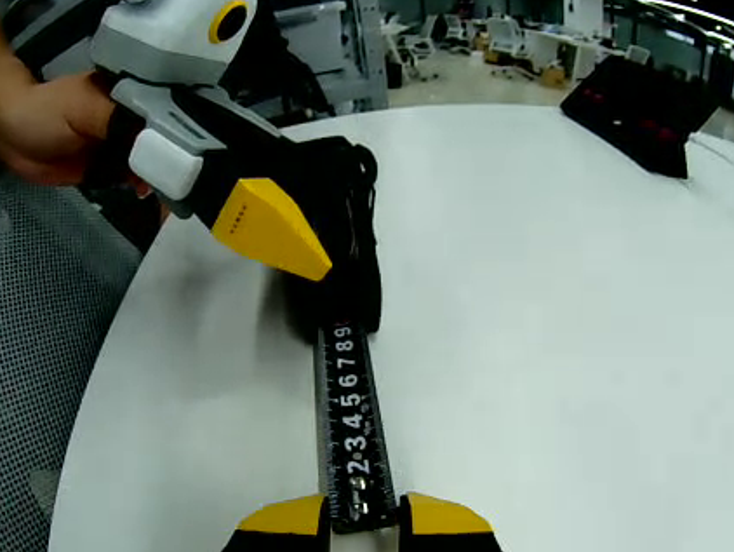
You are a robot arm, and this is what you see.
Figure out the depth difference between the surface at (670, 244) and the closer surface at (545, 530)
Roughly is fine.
about 0.11m
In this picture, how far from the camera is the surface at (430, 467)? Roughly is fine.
about 0.13m
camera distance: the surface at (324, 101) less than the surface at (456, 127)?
no
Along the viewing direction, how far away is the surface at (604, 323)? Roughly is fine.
about 0.17m
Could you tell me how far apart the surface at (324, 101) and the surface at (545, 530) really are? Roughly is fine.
about 0.96m
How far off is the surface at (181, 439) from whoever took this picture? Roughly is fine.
about 0.15m
